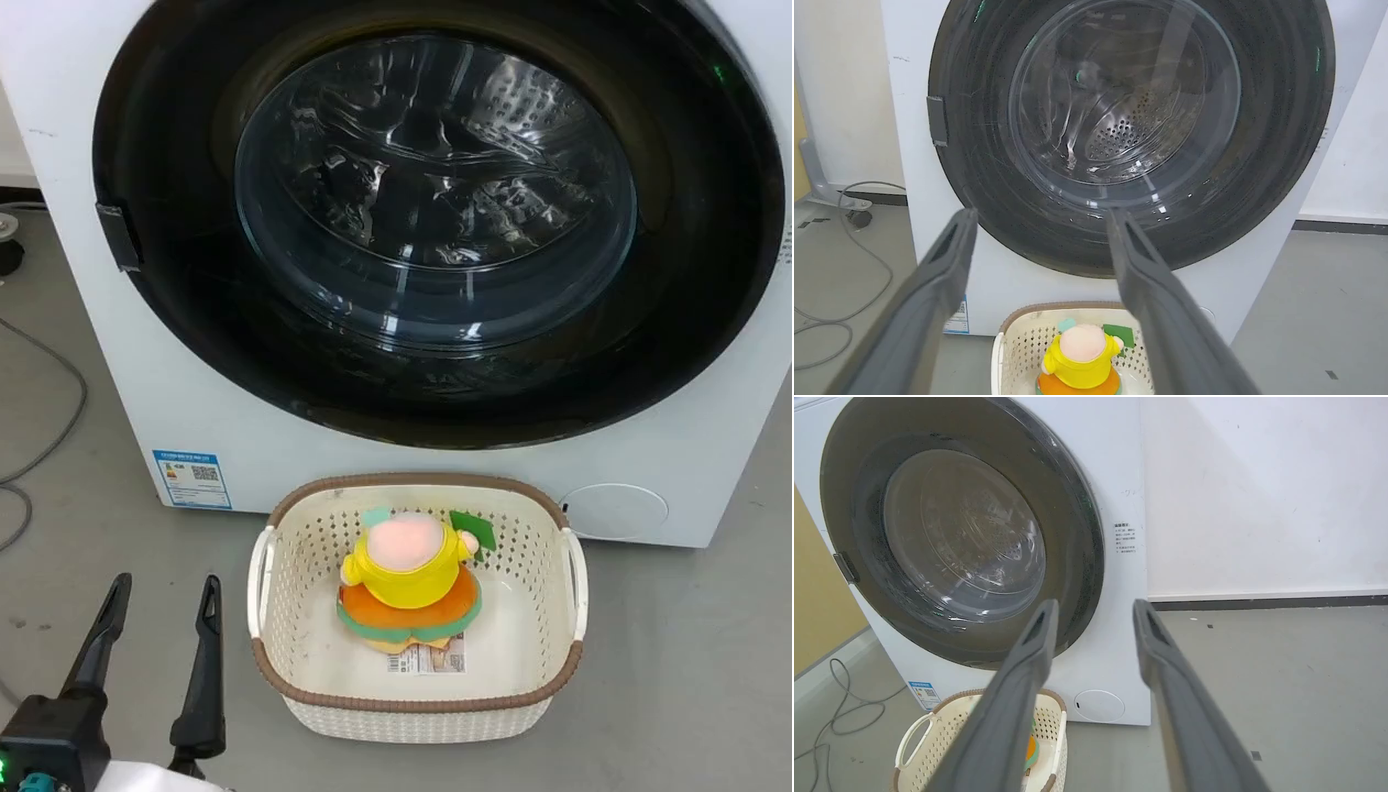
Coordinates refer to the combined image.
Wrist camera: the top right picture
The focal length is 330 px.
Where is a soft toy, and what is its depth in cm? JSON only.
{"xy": [1082, 369], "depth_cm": 51.1}
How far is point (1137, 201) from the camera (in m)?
0.522
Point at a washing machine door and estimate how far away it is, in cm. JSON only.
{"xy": [1280, 167], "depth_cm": 42.6}
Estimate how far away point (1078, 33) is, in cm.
41.3
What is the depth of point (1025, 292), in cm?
58.8
